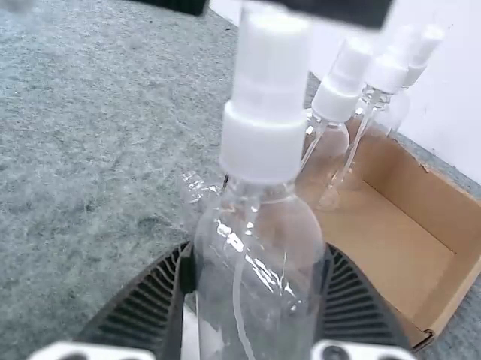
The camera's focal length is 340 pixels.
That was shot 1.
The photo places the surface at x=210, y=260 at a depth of four inches.
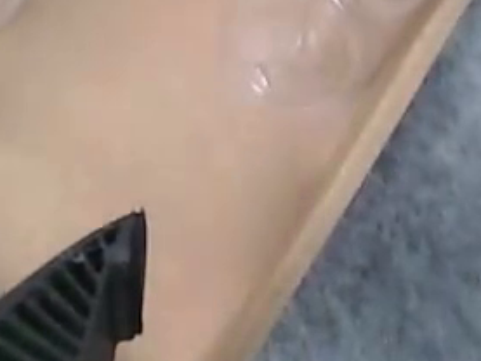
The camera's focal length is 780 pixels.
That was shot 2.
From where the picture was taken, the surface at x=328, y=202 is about six inches away.
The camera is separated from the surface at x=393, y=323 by eight inches.
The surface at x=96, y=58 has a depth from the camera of eight inches.
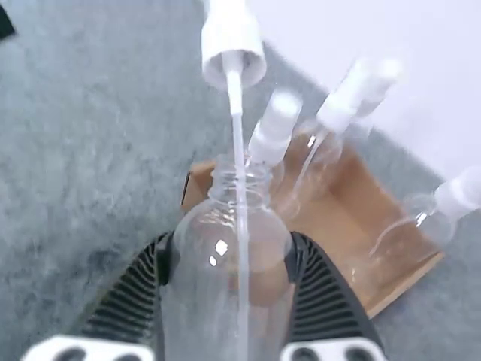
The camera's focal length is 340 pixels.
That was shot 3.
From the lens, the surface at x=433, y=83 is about eighteen inches away.
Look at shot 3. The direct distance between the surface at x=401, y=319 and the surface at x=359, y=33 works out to fifteen inches.
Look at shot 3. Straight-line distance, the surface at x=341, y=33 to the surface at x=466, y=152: ten inches.
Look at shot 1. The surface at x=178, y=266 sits four inches from the camera.
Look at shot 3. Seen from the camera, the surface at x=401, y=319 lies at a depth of thirteen inches.
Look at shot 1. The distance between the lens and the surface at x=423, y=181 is thirteen inches.
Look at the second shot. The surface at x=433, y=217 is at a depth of eight inches.
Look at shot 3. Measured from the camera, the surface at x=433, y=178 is twenty inches away.
